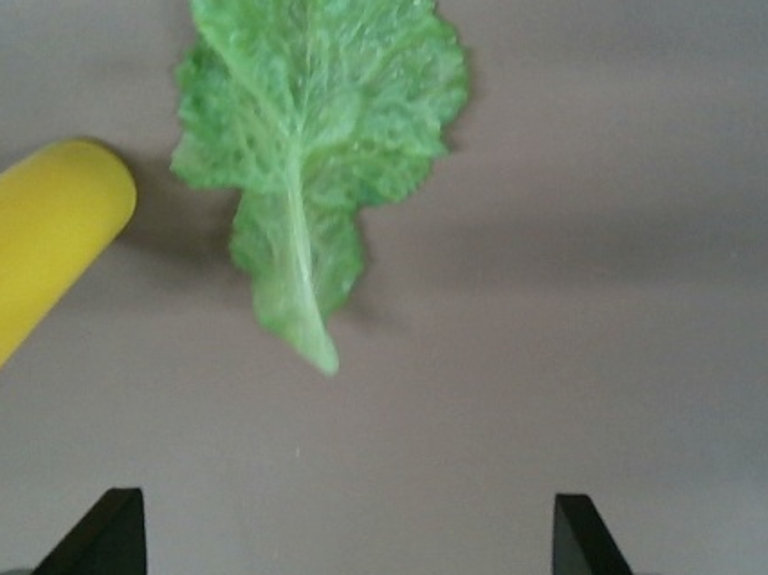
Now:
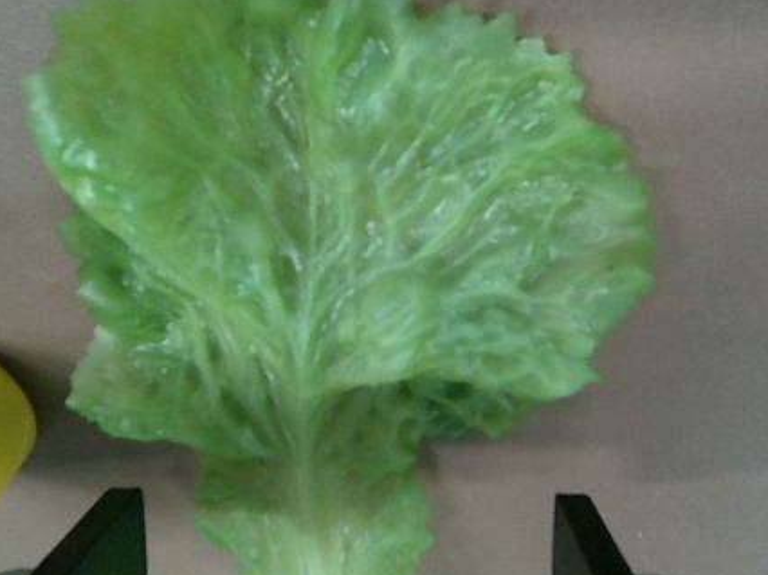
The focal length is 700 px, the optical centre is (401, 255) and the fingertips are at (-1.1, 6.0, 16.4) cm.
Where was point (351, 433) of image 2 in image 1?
[321, 189]
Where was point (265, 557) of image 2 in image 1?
[271, 258]
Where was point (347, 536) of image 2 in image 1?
[316, 250]
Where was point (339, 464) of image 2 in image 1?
[314, 206]
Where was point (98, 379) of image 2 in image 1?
[186, 157]
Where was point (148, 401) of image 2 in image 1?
[213, 168]
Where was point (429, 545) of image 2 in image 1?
[361, 271]
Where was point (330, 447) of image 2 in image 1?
[310, 194]
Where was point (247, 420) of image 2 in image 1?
[269, 171]
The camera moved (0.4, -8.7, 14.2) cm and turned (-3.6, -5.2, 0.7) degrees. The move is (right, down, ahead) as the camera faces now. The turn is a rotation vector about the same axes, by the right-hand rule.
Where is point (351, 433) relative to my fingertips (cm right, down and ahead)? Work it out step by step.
Same point in image 1: (321, 189)
Lens distortion: small
With the camera's turn undone = (321, 189) rotated by (3.6, 5.2, -0.7) degrees = (383, 145)
Shift in y = 145 - 433 = -288 px
Pixels from centre = 145 - 255 = -110 px
Depth = (focal length × move down - pixels from centre × move ahead) / shift = (700 × (-8.7) - (-110) × 14.2) / (-288) = (-6090 - (-1562)) / (-288) = -4528 / (-288) = 15.7 cm
Right of the camera = (x - centre x) × depth / focal length = (351 - 401) × 15.7 / 700 = -1.1 cm
Down from the camera = (y - centre y) × depth / focal length = (433 - 255) × 15.7 / 700 = 4.0 cm
Offset = (right, down, depth) - fingertips = (-1.1, 4.0, 15.7) - (-1.1, 6.0, 16.4) = (0.0, -2.0, -0.7) cm
If I closed now, would that point be between the fingertips? no
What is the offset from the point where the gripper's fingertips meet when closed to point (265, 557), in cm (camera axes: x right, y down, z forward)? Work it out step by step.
Same point in image 1: (271, 258)
Lens distortion: small
With the camera's turn undone = (271, 258) rotated by (3.6, 5.2, -0.7) degrees = (335, 215)
Shift in y = 215 - 557 = -342 px
Pixels from centre = 215 - 255 = -40 px
Depth = (focal length × move down - pixels from centre × move ahead) / shift = (700 × (-8.7) - (-40) × 14.2) / (-342) = (-6090 - (-568)) / (-342) = -5522 / (-342) = 16.1 cm
Right of the camera = (x - centre x) × depth / focal length = (265 - 401) × 16.1 / 700 = -3.1 cm
Down from the camera = (y - centre y) × depth / focal length = (557 - 255) × 16.1 / 700 = 6.9 cm
Offset = (right, down, depth) - fingertips = (-3.1, 6.9, 16.1) - (-1.1, 6.0, 16.4) = (-2.0, 0.9, -0.3) cm
If I closed now, would that point be between the fingertips? maybe
